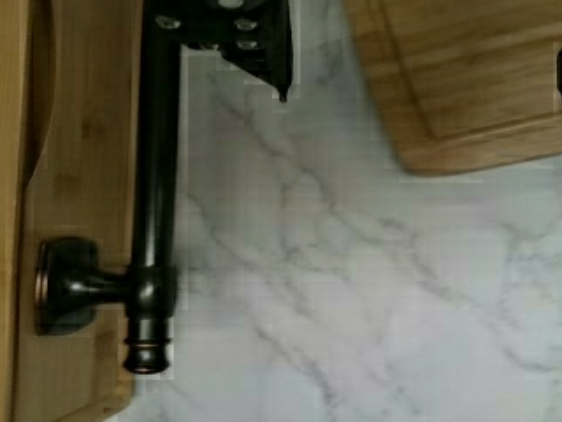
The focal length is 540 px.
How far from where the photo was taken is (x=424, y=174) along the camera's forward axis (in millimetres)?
341

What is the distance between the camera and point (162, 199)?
0.961 feet

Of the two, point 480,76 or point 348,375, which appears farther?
point 348,375

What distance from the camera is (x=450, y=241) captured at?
34.2 cm

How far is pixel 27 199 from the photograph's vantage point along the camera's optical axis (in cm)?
27.3

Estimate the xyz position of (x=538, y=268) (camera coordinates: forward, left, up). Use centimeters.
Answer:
(32.8, -15.9, -3.5)

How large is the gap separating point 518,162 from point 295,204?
0.478 feet

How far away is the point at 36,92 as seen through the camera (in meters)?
0.277

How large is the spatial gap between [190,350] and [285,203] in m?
0.121

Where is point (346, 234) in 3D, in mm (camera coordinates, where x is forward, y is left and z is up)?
(358, -44, -16)

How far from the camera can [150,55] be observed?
0.293 metres

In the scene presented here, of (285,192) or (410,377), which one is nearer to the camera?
(410,377)

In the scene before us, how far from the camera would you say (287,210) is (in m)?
0.368

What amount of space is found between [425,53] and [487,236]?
122mm

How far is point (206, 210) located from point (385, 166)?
5.01 inches

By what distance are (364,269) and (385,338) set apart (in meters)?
0.046

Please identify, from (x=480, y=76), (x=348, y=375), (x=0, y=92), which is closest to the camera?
(x=0, y=92)

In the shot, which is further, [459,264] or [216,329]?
[216,329]

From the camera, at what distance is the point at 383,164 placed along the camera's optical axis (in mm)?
354

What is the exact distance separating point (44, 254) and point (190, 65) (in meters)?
0.173

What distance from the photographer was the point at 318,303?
1.182ft

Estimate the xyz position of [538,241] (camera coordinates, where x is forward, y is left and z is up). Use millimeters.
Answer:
(329, -160, -19)

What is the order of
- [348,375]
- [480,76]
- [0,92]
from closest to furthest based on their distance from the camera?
1. [0,92]
2. [480,76]
3. [348,375]
